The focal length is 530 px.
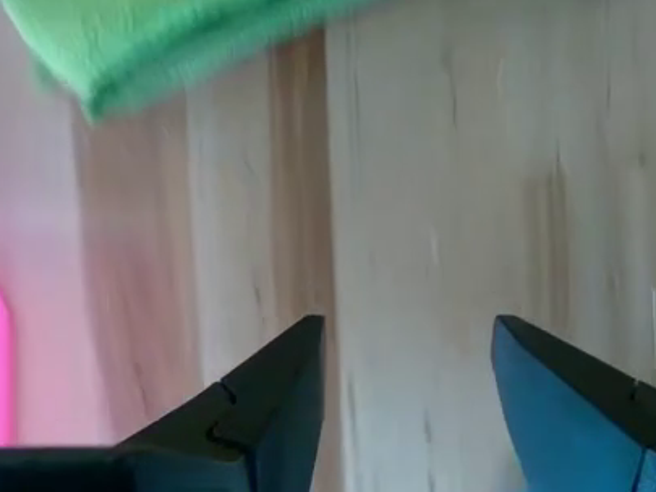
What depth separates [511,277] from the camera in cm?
12.0

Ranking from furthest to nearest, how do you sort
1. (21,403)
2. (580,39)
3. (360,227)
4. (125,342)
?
(21,403) → (125,342) → (360,227) → (580,39)

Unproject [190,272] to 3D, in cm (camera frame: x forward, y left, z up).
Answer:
(15.8, 4.0, -0.8)

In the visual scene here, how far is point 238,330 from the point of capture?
153 mm

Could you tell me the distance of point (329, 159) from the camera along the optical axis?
0.136 metres

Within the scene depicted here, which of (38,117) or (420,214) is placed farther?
(38,117)

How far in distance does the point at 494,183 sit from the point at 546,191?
12 millimetres

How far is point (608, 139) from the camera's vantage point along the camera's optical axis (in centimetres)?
10.8

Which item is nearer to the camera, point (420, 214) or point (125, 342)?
point (420, 214)

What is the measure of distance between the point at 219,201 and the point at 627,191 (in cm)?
10.4

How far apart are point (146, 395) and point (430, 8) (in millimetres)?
140

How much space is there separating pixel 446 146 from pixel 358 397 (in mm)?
69

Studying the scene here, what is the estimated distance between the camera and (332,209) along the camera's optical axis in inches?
5.38

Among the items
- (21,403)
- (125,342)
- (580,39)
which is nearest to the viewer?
(580,39)

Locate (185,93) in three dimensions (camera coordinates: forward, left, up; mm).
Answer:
(152, 40, 43)

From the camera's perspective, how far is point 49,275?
0.597 feet

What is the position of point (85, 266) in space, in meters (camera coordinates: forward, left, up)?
(0.175, 0.078, -0.007)

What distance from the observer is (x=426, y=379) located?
131 mm

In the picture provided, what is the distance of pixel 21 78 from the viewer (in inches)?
6.97

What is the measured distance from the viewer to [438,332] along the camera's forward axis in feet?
0.421

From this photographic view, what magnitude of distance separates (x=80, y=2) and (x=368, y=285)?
0.099m

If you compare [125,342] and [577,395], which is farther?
[125,342]

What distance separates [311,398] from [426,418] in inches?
2.15
